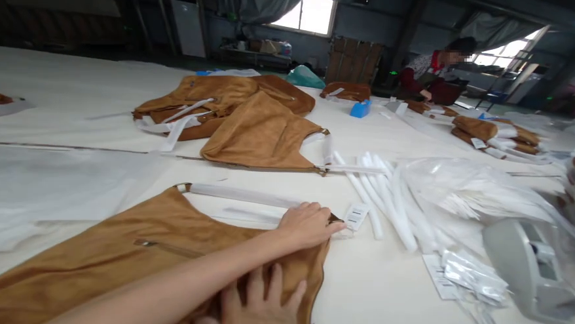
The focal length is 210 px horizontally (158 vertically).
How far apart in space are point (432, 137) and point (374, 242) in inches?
31.91

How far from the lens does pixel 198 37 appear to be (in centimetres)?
516.1

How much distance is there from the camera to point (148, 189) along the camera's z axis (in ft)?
1.806

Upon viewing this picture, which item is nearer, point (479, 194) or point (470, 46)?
point (479, 194)

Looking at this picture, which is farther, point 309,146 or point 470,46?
point 470,46

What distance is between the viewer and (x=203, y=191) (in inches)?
21.55

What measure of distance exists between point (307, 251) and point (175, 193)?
0.317 meters

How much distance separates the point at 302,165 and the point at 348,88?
1290 mm

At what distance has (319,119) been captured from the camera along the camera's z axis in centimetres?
104.2

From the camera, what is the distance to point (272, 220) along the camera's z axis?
1.499ft

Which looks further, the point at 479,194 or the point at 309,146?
the point at 309,146

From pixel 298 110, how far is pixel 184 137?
1.680ft

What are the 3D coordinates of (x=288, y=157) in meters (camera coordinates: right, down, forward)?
(0.007, -0.018, 0.648)

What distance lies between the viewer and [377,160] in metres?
0.642

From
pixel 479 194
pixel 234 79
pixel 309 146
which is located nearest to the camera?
pixel 479 194

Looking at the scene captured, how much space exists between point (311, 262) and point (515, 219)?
0.451 meters

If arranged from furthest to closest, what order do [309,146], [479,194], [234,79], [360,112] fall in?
[360,112] > [234,79] > [309,146] > [479,194]

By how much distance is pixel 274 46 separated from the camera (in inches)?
205.00

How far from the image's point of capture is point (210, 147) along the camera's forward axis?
61.5 centimetres

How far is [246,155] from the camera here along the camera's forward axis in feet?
2.028

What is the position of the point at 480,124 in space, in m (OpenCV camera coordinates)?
(0.988, -0.258, 0.885)

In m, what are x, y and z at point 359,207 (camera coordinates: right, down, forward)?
(0.178, 0.149, 0.500)

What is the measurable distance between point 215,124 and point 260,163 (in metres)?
0.282
